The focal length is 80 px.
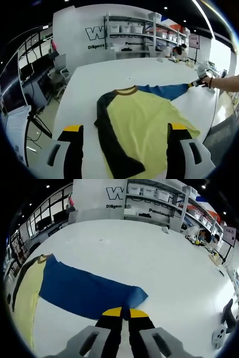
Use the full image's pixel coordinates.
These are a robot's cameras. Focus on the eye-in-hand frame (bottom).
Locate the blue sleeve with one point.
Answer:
[82, 289]

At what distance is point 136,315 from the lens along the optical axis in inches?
3.32

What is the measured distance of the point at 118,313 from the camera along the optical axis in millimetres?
87

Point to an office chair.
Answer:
[228,317]

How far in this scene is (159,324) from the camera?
0.374 feet
